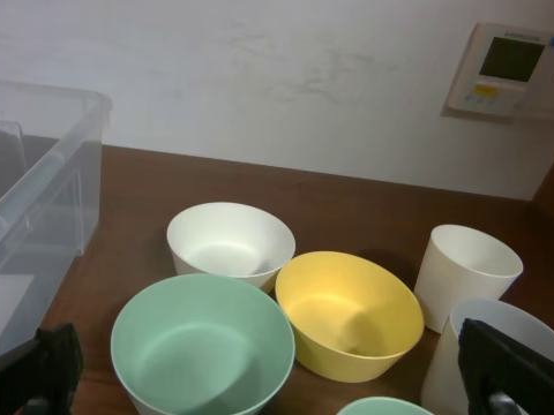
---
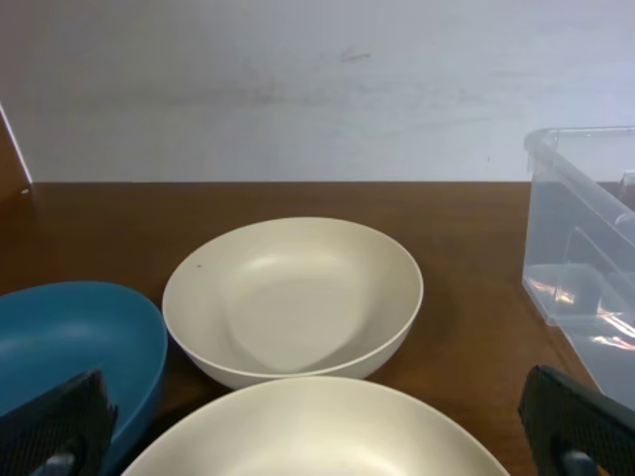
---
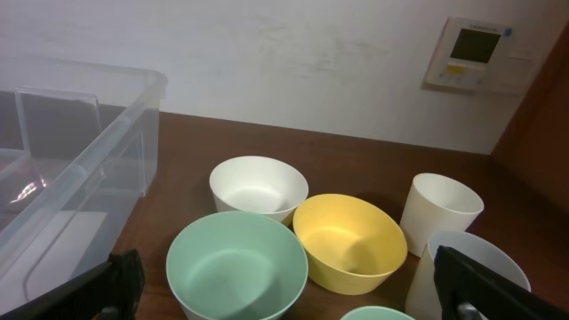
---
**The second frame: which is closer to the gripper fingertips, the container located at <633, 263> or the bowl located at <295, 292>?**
the container

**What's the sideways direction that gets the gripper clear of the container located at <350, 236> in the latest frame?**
left

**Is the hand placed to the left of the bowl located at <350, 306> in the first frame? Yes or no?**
yes

